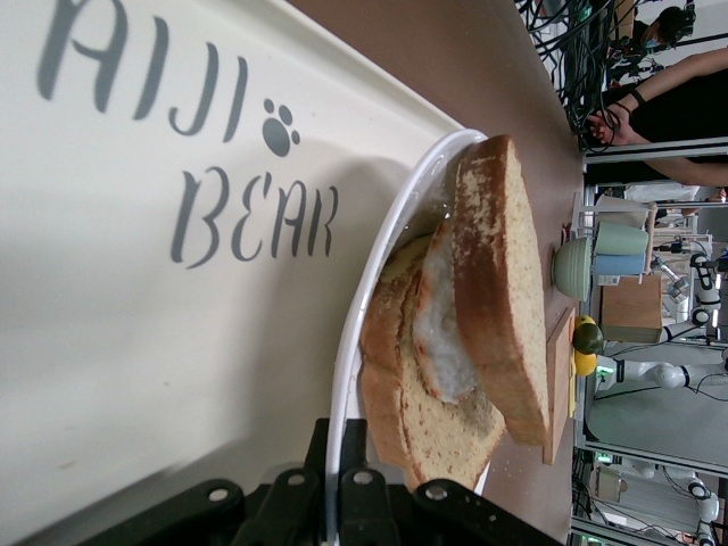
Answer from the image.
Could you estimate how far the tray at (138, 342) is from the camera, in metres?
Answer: 0.116 metres
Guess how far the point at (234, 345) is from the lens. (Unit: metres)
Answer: 0.145 metres
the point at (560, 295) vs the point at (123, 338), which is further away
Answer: the point at (560, 295)
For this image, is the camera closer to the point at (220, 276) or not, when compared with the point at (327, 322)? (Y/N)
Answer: Y
